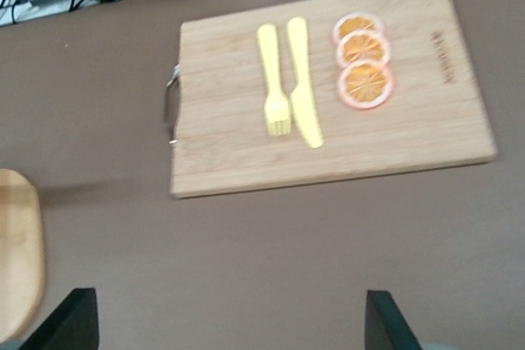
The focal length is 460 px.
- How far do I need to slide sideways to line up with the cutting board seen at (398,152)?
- right 148 mm
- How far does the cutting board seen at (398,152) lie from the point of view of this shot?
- 453 mm
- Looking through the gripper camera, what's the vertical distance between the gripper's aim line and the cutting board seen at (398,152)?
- up 28 mm
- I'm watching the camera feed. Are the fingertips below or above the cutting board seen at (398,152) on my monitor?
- below
